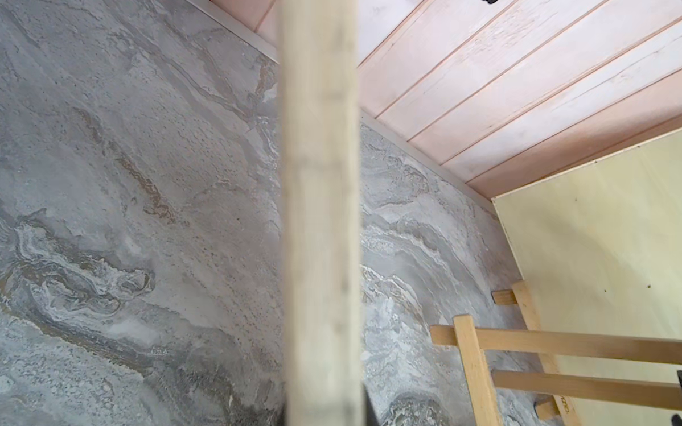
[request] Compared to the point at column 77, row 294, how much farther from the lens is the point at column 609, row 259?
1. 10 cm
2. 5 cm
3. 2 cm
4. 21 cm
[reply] 4
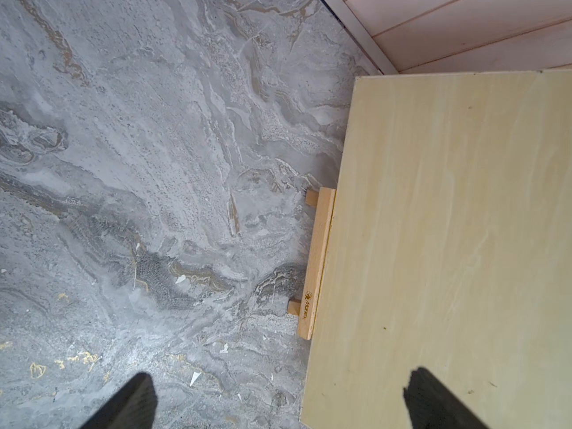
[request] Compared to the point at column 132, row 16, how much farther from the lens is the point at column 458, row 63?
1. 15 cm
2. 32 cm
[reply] 1
